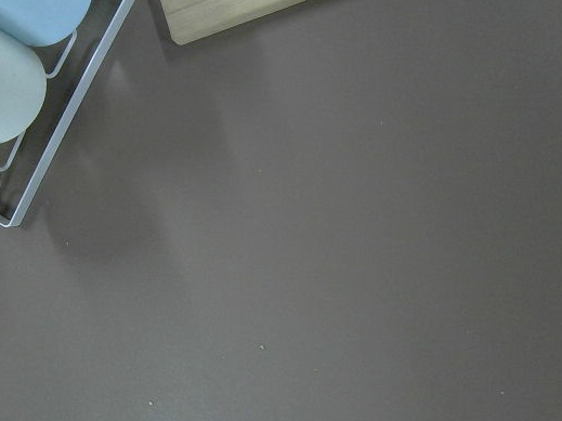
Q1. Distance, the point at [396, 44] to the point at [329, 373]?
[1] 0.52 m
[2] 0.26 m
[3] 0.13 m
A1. [2] 0.26 m

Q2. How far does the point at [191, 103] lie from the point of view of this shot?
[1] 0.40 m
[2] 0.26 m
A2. [1] 0.40 m

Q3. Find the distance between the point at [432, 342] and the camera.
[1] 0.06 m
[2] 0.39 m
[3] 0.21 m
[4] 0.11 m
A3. [2] 0.39 m

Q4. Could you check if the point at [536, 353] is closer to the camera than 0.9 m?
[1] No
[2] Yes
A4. [2] Yes

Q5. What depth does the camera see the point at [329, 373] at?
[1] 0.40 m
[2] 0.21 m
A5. [1] 0.40 m

